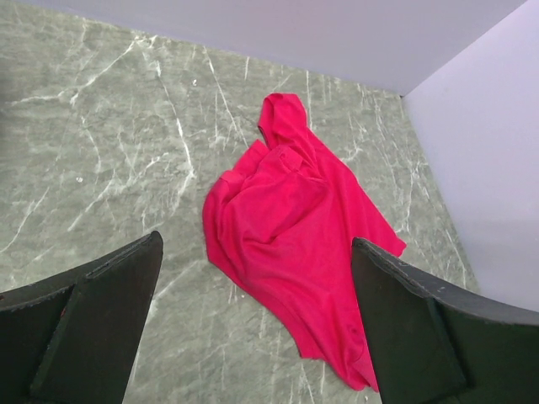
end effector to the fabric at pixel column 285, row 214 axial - 22.9 cm
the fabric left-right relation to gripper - right
